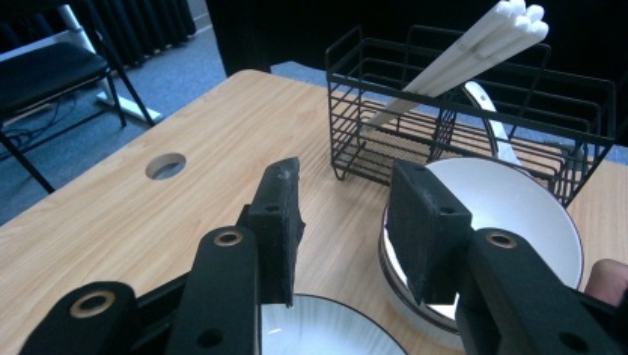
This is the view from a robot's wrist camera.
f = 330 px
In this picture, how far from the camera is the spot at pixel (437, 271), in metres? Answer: Close to 0.08 metres.
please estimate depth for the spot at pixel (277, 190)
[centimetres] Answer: Approximately 8 centimetres.
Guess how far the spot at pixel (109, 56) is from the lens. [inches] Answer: Close to 46 inches.
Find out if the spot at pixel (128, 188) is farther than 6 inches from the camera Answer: yes
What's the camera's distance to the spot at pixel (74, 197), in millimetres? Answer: Estimated at 374 millimetres.
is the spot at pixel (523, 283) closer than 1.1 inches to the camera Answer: no
